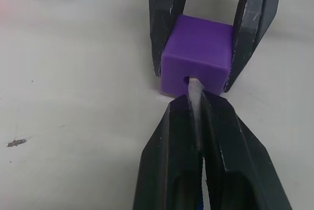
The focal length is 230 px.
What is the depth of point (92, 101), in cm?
11.1
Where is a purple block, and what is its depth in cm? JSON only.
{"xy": [197, 55], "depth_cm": 9.6}
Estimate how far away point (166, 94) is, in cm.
11.6
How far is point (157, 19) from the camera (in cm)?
10.2
